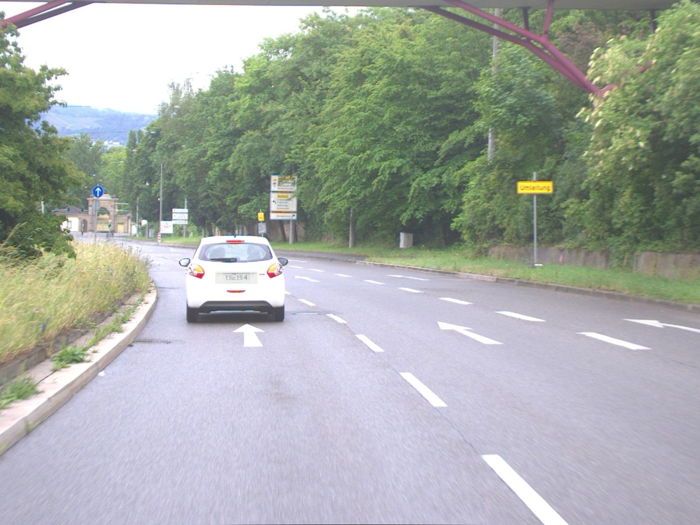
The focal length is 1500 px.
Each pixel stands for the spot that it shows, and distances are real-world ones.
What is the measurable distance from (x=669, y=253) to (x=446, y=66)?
122 feet

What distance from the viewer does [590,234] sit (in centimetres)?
4520

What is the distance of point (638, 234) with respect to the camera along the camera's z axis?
127ft

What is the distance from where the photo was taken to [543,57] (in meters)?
50.0

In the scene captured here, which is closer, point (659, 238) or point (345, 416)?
point (345, 416)

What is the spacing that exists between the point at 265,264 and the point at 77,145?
357 cm

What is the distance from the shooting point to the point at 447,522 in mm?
8016

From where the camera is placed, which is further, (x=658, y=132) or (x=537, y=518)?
(x=658, y=132)

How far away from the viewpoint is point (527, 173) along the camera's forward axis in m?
50.0

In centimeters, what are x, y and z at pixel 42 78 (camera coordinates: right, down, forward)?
(-454, -270, 2210)

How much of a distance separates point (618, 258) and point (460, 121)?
29.5 metres

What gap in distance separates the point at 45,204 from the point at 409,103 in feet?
158

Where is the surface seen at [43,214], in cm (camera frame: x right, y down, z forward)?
(-473, -73, 2311)

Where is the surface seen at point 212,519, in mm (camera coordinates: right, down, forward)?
(-735, 1364, 8029)

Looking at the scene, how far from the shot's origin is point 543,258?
158 feet

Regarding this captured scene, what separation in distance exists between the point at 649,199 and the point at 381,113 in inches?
1355

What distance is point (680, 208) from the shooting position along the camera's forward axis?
3599 cm

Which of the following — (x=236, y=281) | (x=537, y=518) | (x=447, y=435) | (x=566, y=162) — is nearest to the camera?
(x=537, y=518)

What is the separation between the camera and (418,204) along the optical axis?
7039 centimetres

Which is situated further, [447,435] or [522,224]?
[522,224]

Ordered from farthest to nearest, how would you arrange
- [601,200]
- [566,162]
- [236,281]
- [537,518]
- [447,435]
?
[566,162] → [601,200] → [236,281] → [447,435] → [537,518]

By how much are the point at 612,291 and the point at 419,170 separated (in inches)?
1408

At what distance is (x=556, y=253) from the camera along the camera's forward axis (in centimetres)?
4698
